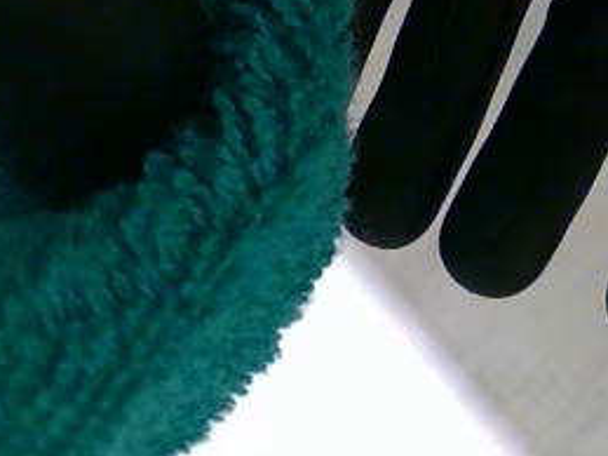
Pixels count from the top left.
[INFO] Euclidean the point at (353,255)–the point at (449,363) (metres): 0.119
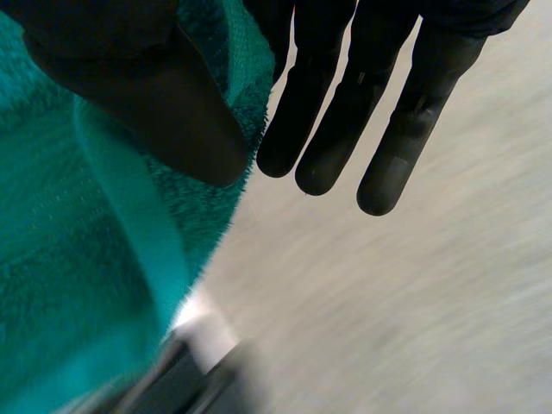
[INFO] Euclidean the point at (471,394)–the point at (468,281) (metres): 0.220
